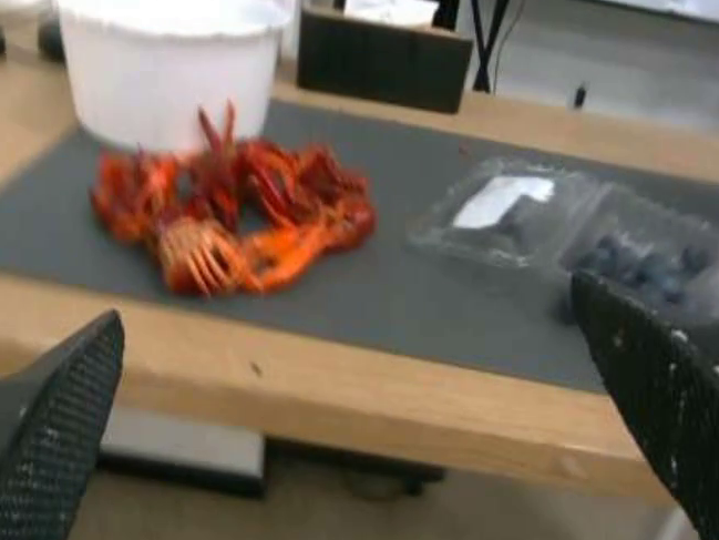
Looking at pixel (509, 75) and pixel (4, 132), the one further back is pixel (509, 75).
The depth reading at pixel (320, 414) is 27.9 centimetres.
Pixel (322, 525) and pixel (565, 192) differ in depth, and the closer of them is pixel (565, 192).
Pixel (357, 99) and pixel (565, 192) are 33.2 centimetres apart.
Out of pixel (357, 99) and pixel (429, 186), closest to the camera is pixel (429, 186).
